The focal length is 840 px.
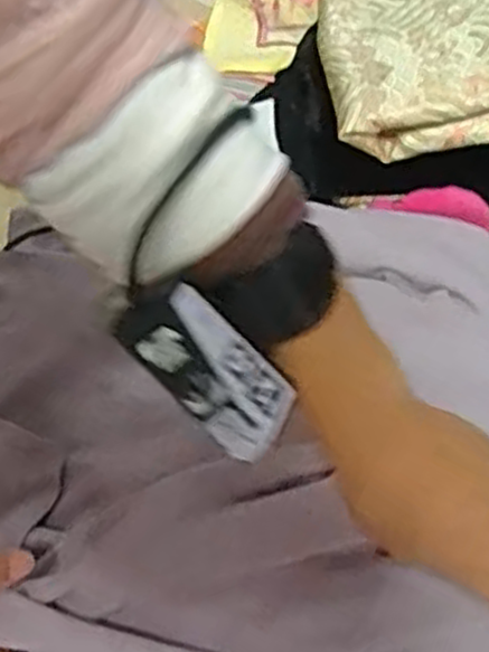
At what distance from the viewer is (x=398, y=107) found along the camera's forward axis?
24.00 inches

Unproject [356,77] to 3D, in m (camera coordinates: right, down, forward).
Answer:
(0.087, -0.195, 0.631)

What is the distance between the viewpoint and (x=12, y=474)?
0.578 metres

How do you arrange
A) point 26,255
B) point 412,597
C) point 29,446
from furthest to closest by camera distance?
1. point 26,255
2. point 29,446
3. point 412,597

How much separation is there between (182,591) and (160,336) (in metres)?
0.217

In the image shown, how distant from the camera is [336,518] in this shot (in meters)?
0.462

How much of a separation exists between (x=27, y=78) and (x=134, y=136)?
0.046 m

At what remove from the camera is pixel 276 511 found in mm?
470

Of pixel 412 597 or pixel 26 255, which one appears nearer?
pixel 412 597

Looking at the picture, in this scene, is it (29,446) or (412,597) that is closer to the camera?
(412,597)

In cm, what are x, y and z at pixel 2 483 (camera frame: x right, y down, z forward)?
(-15.0, 9.4, 57.5)

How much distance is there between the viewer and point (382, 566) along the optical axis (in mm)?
451

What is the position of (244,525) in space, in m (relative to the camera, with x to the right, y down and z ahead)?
(0.002, 0.102, 0.474)

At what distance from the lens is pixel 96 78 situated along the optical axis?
283 millimetres

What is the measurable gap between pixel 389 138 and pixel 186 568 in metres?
0.340

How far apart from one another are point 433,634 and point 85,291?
12.84 inches

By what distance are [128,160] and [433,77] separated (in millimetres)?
376

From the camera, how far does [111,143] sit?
308 mm

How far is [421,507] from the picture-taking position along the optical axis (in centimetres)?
38.3

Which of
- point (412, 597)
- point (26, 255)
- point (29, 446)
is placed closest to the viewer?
point (412, 597)

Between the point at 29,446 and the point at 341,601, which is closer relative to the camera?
the point at 341,601

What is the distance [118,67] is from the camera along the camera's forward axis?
28.3 centimetres

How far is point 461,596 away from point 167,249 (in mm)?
258
